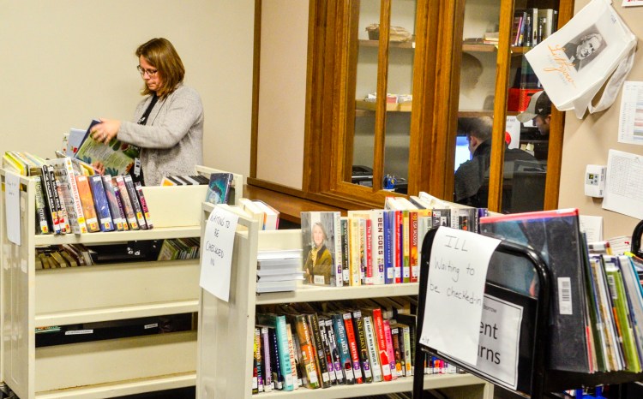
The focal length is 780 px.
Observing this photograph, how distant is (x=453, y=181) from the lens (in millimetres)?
3502

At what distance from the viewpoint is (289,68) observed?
4.64m

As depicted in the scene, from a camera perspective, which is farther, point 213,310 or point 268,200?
point 268,200

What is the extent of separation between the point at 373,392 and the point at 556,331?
3.40 feet

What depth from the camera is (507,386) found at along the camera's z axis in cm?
167

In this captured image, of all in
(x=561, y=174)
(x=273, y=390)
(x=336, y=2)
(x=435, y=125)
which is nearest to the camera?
(x=273, y=390)

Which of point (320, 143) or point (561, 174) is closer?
point (561, 174)

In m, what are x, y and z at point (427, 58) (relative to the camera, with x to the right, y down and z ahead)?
(0.48, -0.64, 3.56)

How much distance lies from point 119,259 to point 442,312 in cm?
170

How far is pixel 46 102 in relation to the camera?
14.3ft

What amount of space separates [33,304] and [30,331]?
100 mm

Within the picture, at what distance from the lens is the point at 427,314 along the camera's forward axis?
1.85 metres

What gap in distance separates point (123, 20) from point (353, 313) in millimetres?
2728

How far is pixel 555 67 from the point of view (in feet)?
9.30

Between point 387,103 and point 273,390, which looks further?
point 387,103

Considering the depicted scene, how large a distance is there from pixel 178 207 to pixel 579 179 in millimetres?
1575

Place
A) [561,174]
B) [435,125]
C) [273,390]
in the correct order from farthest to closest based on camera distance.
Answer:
[435,125] > [561,174] > [273,390]

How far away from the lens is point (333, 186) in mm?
4305

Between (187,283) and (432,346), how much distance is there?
5.31ft

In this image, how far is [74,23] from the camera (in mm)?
4379

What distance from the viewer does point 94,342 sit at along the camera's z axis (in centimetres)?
307

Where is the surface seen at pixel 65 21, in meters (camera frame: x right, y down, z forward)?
(-1.43, -0.99, 4.36)

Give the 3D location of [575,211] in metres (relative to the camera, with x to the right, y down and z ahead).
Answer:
(0.51, 0.03, 1.58)
